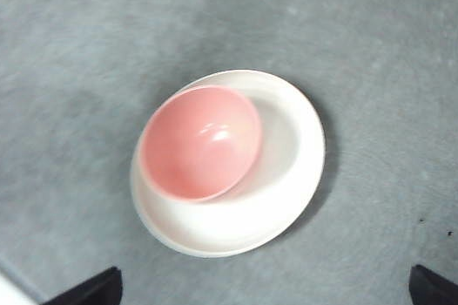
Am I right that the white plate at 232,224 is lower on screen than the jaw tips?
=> no
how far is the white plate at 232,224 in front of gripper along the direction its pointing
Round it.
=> 24 centimetres
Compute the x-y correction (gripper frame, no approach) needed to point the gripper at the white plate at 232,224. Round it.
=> 3 centimetres to the left and 10 centimetres down
